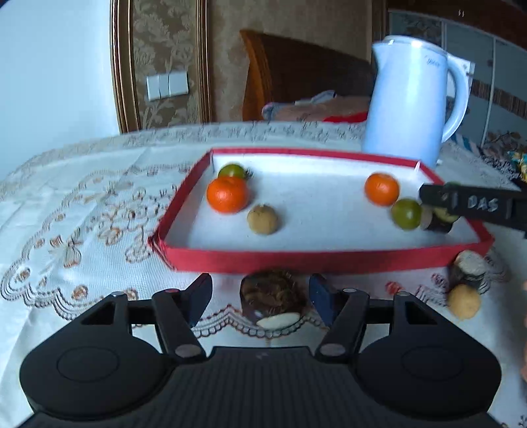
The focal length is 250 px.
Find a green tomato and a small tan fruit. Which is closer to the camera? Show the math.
Green tomato: pixel (232, 170), depth: about 27.5 cm
Small tan fruit: pixel (262, 219), depth: about 21.6 cm
Depths: 21.6 < 27.5
Closer: small tan fruit
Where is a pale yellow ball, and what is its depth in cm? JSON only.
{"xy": [464, 301], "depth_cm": 13.4}
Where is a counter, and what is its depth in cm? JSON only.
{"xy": [82, 210], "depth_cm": 26.3}
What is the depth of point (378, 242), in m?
0.220
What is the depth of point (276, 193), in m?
0.291
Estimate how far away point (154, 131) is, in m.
0.548
